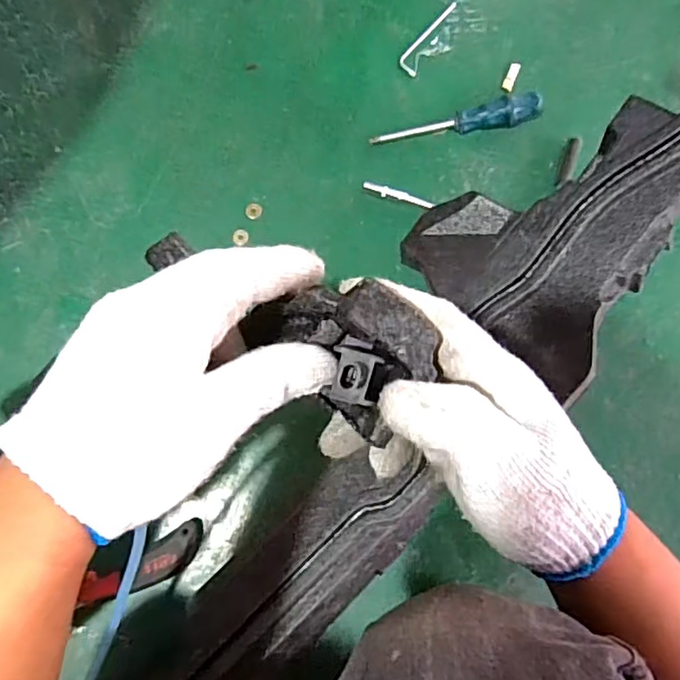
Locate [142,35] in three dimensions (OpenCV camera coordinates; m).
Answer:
(-0.243, -0.375, 0.733)

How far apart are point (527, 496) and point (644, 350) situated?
18.97 inches

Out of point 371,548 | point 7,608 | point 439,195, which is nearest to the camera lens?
point 7,608

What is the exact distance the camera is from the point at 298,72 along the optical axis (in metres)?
0.710

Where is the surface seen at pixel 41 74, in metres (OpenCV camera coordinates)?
(-0.365, -0.325, 0.725)

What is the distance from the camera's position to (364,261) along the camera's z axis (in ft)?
2.257

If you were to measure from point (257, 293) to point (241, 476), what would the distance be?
0.421 m

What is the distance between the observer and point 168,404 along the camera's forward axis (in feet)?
0.815

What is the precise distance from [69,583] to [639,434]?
59.8 centimetres

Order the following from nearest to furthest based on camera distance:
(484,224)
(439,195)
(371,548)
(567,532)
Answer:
(567,532) → (371,548) → (484,224) → (439,195)

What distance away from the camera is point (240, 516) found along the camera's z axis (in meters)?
0.636

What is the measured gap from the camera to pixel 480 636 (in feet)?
0.736

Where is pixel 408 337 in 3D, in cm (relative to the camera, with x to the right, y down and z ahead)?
(3.1, -0.1, 26.8)

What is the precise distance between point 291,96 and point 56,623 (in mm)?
620

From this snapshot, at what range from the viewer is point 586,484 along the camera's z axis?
0.270 metres

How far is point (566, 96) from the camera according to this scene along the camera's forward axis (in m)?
0.710

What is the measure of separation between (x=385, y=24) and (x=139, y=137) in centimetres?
32.5

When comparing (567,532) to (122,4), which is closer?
(567,532)

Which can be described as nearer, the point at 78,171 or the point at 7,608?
the point at 7,608

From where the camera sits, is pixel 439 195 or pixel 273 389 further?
pixel 439 195

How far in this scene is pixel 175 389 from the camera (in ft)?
0.821

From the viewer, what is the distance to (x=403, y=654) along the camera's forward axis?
0.741 ft

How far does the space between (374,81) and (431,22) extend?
102 mm
